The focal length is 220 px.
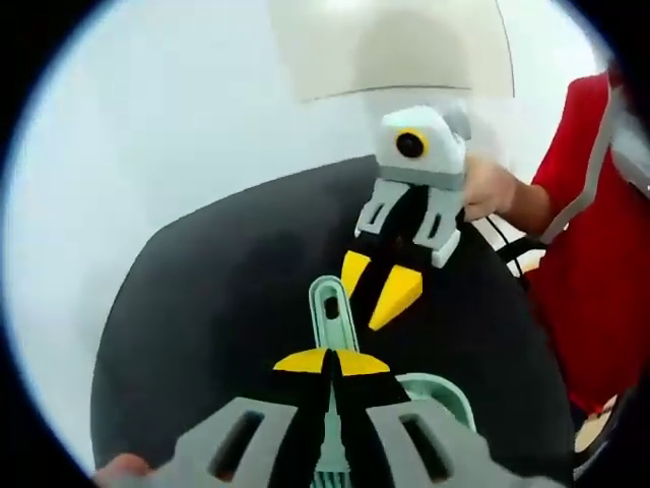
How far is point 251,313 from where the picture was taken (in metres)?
0.211

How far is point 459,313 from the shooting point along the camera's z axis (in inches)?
6.25

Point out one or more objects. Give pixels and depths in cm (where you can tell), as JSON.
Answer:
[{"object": "black tabletop", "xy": [204, 305], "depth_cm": 23.3}, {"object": "pale green dustpan", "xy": [436, 392], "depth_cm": 10.1}, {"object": "broom", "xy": [328, 305]}]

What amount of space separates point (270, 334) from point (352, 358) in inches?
4.83

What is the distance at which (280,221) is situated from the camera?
12.77 inches

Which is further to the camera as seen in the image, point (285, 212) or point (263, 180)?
point (263, 180)

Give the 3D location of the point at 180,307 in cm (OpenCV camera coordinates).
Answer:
(-21.3, 8.1, 23.9)

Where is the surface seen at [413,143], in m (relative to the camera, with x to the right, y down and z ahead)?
(0.061, -0.080, 0.139)

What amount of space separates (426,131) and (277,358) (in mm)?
218

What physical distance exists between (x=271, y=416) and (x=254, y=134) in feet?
1.576

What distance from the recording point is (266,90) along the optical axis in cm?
33.3

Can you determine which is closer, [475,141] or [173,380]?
[173,380]

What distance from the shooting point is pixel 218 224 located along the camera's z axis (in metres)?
0.375

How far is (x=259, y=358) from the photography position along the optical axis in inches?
6.80

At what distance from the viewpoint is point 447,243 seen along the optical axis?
0.137 m

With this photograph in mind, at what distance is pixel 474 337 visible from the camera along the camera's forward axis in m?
0.140

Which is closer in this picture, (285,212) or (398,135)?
(398,135)

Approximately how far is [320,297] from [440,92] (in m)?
0.515
